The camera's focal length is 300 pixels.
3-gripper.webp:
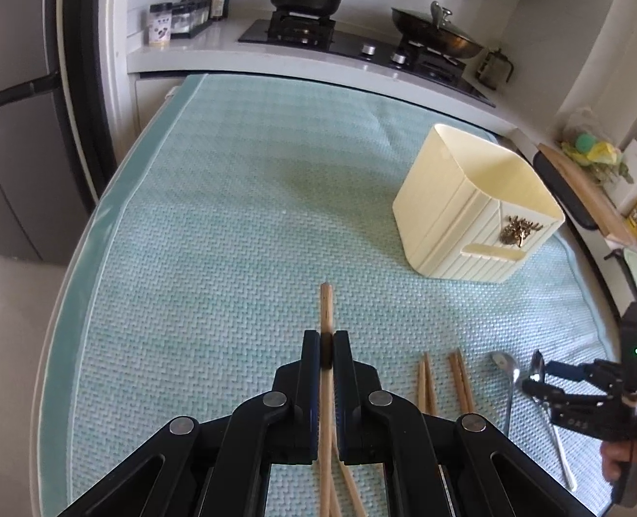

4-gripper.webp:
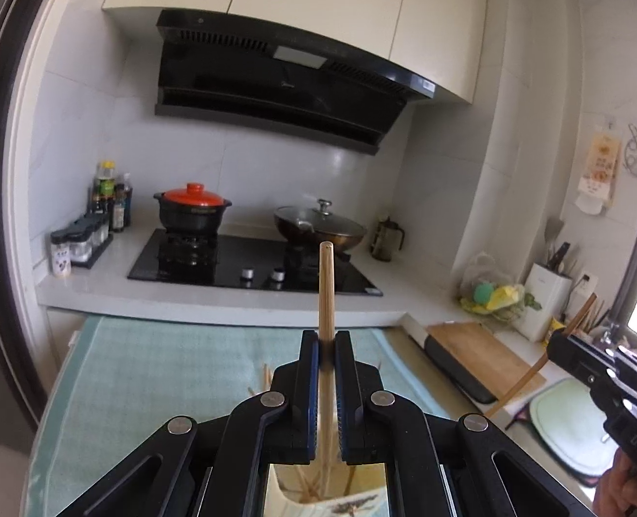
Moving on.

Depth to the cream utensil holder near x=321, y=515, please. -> 0.249 meters
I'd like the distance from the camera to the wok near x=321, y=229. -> 0.892 meters
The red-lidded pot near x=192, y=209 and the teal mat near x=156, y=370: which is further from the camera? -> The red-lidded pot
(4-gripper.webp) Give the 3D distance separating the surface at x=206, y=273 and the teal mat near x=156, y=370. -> 0.356 meters
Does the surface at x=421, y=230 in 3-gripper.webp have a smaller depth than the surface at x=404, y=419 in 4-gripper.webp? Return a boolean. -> False
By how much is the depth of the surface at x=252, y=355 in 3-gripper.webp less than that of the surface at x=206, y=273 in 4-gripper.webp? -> 0.574 meters
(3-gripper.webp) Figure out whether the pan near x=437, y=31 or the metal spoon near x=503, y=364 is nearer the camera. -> The metal spoon
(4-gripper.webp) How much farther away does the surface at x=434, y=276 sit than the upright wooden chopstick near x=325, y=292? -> 0.936 meters
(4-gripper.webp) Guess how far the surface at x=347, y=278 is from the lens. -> 1.005 meters
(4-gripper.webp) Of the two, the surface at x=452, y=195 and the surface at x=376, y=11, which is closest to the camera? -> The surface at x=376, y=11
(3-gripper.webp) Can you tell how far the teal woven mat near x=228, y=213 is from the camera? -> 0.309 meters
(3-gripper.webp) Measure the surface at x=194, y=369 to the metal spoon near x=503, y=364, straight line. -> 0.310 meters
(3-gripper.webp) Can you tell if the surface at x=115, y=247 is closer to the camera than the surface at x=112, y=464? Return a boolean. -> False
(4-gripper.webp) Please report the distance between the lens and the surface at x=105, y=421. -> 0.343 meters
